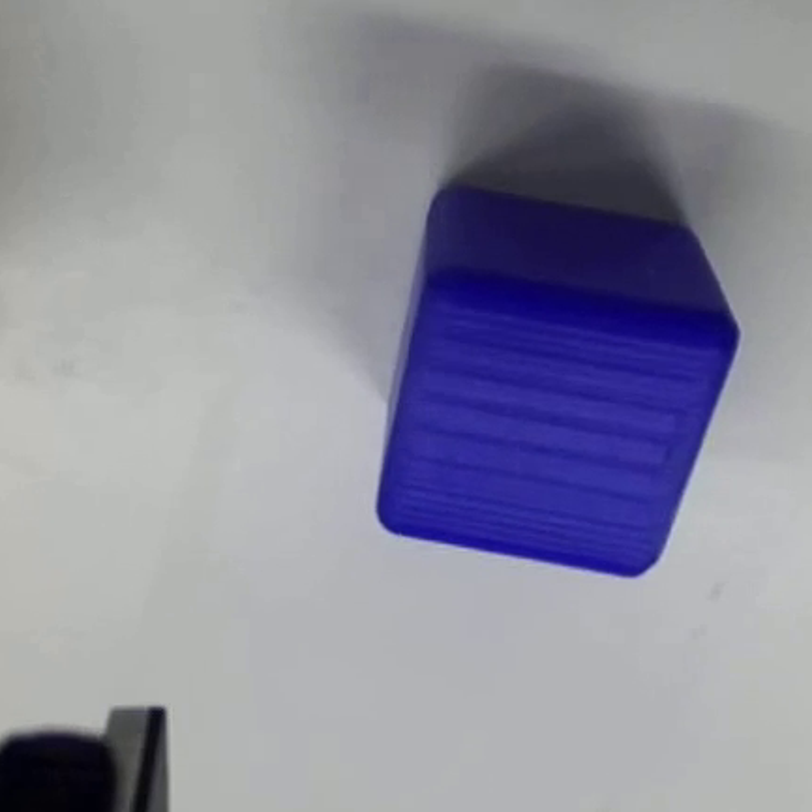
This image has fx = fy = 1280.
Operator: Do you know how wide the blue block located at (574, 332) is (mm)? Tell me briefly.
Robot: Approximately 50 millimeters.
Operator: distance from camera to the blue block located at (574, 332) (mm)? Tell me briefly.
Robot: 201 millimeters.
